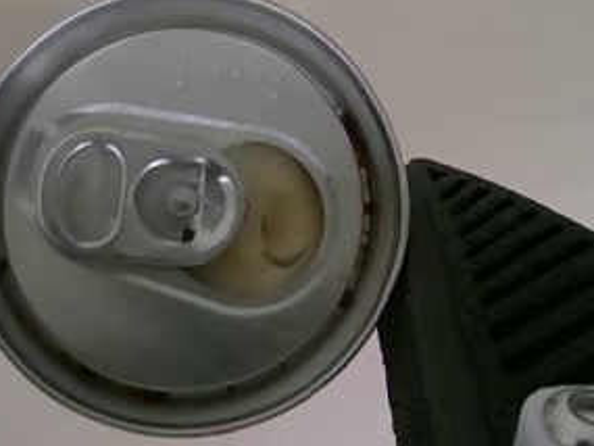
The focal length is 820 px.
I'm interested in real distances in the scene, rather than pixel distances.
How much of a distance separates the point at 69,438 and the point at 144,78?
164mm

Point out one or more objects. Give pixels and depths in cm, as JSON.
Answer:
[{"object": "can", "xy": [184, 226], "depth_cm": 10.4}]

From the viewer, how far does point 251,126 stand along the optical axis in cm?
10.9

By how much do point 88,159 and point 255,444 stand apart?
16.6cm

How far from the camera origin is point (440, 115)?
0.263 metres

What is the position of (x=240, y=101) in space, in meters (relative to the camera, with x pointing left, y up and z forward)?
(0.008, 0.017, 0.109)

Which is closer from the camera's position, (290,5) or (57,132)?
(57,132)

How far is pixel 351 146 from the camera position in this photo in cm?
11.0

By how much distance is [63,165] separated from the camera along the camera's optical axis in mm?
104

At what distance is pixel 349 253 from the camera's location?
4.31 inches

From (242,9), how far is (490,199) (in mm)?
43

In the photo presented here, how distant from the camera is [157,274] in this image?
106 mm

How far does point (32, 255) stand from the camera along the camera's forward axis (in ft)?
0.346

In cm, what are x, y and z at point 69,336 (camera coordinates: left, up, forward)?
(2.9, -1.5, 10.6)

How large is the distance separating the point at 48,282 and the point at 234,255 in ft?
0.080

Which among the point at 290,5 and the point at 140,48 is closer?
the point at 140,48

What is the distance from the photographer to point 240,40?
4.33 inches
